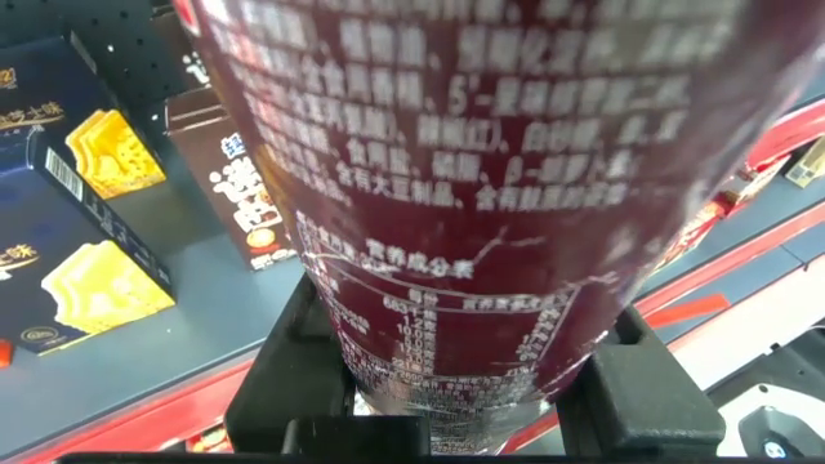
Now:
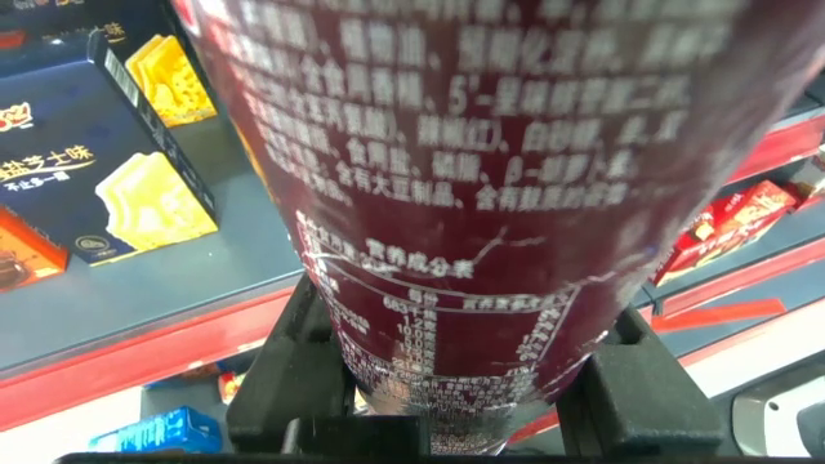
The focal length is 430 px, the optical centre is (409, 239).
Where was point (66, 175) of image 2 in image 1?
[8, 275]
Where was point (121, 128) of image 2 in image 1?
[66, 222]
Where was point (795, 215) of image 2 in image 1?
[727, 221]
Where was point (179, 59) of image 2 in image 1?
[124, 131]
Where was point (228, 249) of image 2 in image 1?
[188, 324]
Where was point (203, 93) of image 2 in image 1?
[150, 160]
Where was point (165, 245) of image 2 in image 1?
[119, 325]
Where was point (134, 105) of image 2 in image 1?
[79, 198]
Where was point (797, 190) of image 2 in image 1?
[725, 198]
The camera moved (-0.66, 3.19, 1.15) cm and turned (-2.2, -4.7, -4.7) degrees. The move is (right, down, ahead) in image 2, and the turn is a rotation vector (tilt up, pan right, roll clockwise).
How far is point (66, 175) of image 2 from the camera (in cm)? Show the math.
Same point in image 1: (8, 275)
Lens distortion: small
Corrected for the turn = (8, 275) rotated by (2.2, 4.7, 4.7) degrees = (69, 227)
Disparity in y = 227 - 175 = 52 px
Pixels from centre = 227 - 239 = -12 px
Depth = (focal length · move down - pixels from centre · move ahead) / disparity = (430 · 3.19 - (-12) · 1.15) / 52 = (1371.7 - (-13.8)) / 52 = 1385.5 / 52 = 26.6 cm
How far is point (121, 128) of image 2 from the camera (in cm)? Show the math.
Same point in image 1: (66, 222)
Lens distortion: small
Corrected for the turn = (66, 222) rotated by (2.2, 4.7, 4.7) degrees = (122, 182)
Disparity in y = 182 - 128 = 54 px
Pixels from centre = 182 - 239 = -57 px
Depth = (focal length · move down - pixels from centre · move ahead) / disparity = (430 · 3.19 - (-57) · 1.15) / 54 = (1371.7 - (-65.55)) / 54 = 1437.25 / 54 = 26.6 cm
